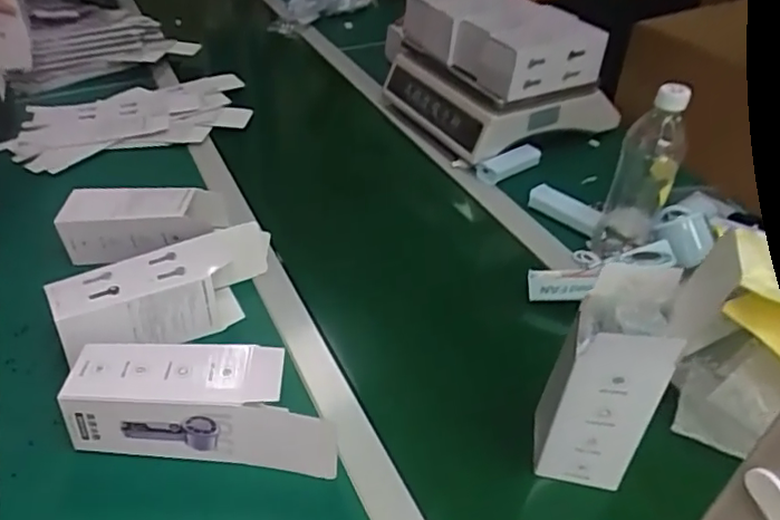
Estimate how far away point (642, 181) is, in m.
0.727
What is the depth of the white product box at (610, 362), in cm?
53.2
